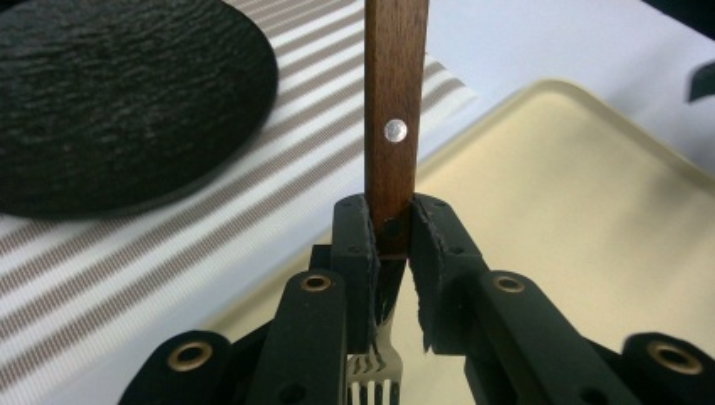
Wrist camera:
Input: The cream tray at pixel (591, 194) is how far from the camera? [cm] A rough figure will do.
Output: ~26 centimetres
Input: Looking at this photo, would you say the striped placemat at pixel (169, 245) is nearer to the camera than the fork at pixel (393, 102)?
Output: No
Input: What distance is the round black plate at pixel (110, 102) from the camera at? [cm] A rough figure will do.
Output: ~24 centimetres
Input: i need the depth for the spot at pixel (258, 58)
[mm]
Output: ~263 millimetres
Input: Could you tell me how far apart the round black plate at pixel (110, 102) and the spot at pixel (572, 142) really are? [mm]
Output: ~337 millimetres
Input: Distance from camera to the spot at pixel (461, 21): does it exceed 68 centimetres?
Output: No
